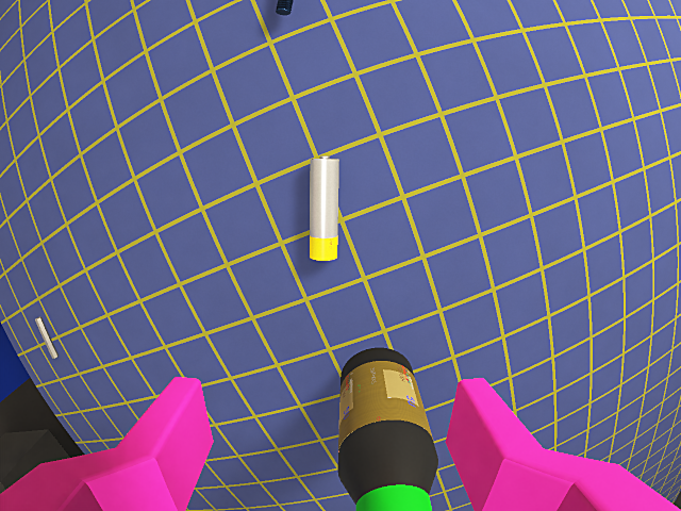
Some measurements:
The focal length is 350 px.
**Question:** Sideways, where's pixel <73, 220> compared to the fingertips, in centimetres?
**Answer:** 17.1 cm left

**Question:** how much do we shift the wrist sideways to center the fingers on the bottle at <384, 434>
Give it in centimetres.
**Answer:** 2.2 cm right

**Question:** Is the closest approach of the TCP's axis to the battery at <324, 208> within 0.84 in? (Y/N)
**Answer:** N

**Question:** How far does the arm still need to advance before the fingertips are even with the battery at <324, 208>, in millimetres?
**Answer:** 95 mm

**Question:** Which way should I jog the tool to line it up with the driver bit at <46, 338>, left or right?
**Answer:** left

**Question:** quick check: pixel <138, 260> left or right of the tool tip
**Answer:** left

